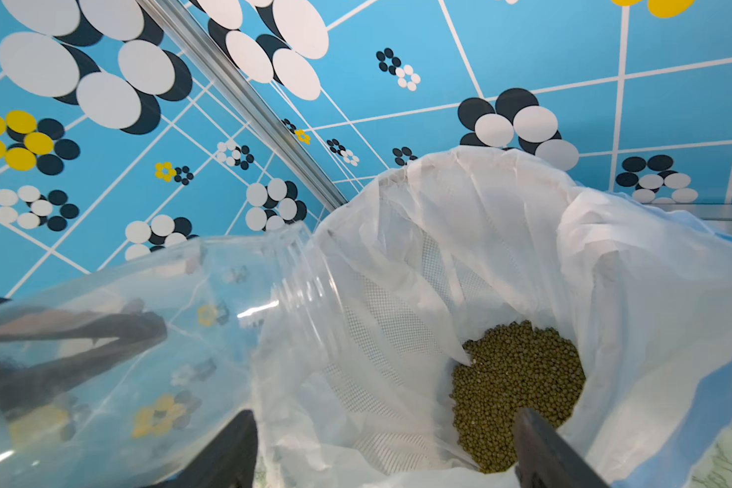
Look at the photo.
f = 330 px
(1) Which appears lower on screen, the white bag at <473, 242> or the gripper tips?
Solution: the gripper tips
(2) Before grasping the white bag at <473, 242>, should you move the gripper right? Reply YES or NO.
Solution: YES
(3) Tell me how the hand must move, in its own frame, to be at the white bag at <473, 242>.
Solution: 84mm to the right, 49mm down and 207mm forward
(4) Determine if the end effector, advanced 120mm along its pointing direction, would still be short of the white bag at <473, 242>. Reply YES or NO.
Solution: YES
